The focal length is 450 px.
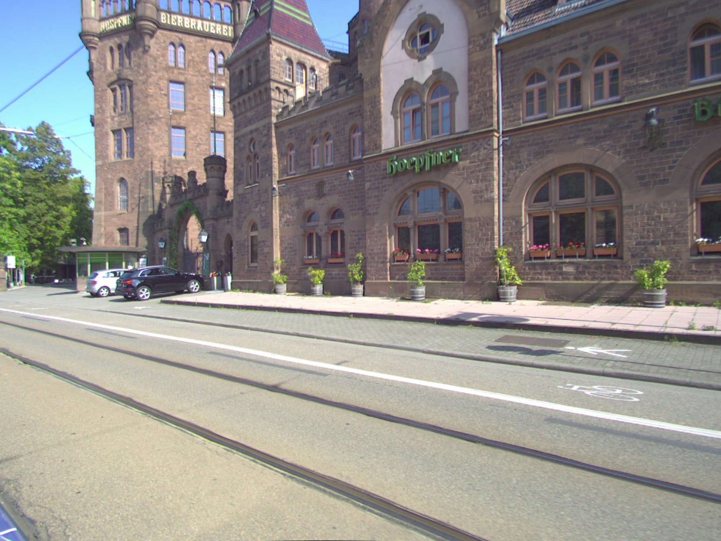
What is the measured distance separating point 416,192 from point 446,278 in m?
3.23

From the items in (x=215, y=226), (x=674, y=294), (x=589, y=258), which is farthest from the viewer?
(x=215, y=226)

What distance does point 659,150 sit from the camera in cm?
1209

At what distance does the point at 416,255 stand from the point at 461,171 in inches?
126

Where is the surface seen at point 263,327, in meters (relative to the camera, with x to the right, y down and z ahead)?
(-2.71, 1.53, 12.38)

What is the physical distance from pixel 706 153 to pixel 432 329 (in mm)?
7797

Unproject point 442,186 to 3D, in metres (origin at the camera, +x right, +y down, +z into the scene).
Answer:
(2.76, -2.74, 15.44)

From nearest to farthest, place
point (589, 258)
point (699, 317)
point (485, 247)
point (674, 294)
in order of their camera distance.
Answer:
point (699, 317) < point (674, 294) < point (589, 258) < point (485, 247)

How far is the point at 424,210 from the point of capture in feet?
52.9

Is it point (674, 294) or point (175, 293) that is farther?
point (175, 293)

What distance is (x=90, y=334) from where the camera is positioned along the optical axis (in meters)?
11.1

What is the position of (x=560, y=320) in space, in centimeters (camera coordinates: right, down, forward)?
(452, 110, 1056)

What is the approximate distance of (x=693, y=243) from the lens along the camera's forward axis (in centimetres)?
1177

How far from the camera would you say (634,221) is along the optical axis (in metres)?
12.4

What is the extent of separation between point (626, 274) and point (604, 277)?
0.53m

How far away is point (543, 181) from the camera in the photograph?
45.8 ft

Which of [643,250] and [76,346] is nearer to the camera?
[76,346]

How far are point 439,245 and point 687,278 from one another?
688 centimetres

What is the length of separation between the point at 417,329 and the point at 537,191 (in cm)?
634

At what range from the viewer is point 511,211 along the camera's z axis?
565 inches

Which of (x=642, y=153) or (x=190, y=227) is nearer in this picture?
(x=642, y=153)

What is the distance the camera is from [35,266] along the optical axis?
178 ft

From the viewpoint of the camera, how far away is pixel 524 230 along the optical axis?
14.2 metres
